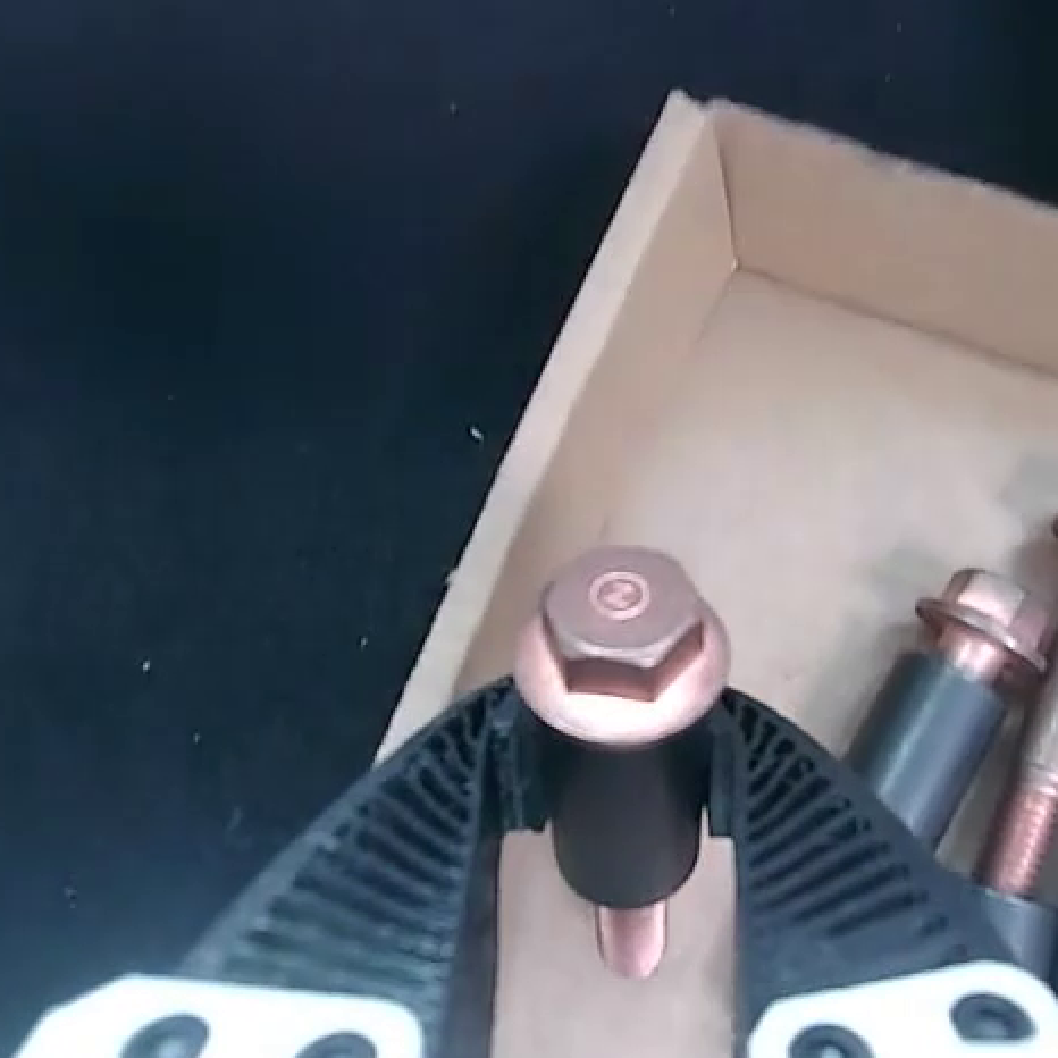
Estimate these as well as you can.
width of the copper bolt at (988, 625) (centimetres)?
1.8
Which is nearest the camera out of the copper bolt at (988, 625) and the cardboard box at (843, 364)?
copper bolt
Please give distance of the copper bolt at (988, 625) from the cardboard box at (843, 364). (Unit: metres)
0.051
